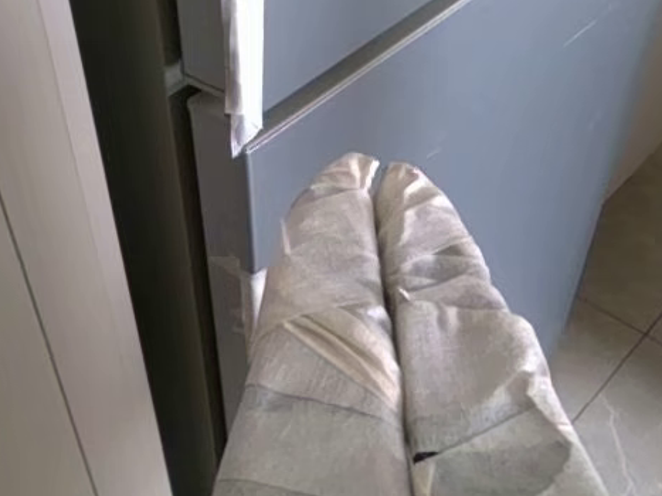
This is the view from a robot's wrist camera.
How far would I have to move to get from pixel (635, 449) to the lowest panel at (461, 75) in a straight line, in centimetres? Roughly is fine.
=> about 82 centimetres
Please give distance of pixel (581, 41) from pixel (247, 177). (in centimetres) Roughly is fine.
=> about 44 centimetres
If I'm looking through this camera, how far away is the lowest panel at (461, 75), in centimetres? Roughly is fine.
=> about 67 centimetres
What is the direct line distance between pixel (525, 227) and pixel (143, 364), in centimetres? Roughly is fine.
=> about 45 centimetres
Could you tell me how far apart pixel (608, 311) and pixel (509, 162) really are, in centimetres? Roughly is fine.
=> about 73 centimetres
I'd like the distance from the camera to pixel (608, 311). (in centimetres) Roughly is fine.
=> about 148 centimetres
